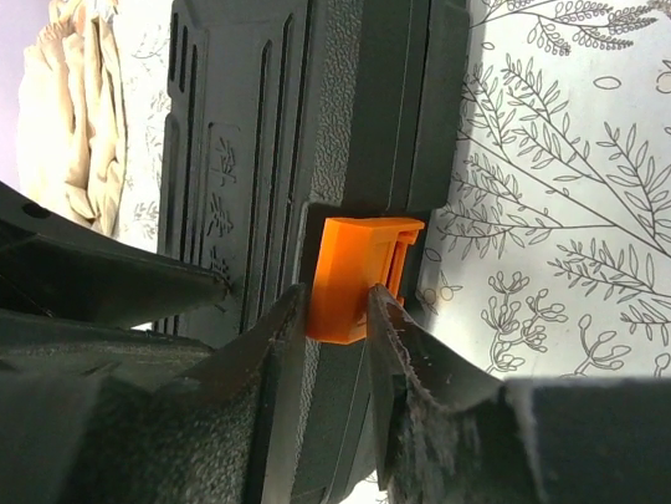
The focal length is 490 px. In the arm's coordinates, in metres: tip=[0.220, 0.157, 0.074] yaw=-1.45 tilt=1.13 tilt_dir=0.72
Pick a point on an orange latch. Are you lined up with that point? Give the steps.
Orange latch: pixel (363, 250)
Going straight down, the gripper lands at: (466, 275)
Gap right in the picture ≈ 0.011 m, ignoring height (the point only appears left of the landing spot because of the viewpoint)
Gap up in the picture ≈ 0.014 m
Picture right, in the arm's axes = (cos(yaw), sin(yaw)) = (cos(-1.45), sin(-1.45)) = (0.121, -0.993)
Picture up, in the arm's axes = (-sin(yaw), cos(yaw)) = (0.993, 0.121)
Move = gap right × picture right + gap up × picture up = 0.011 × (0.121, -0.993) + 0.014 × (0.993, 0.121) = (0.015, -0.009) m
Goal = tip + move = (0.220, 0.157) + (0.015, -0.009) = (0.235, 0.148) m
Length of the move = √(0.015² + (-0.009)²) = 0.017 m
Lined up (within 0.02 m)? 0.017 < 0.02, so yes
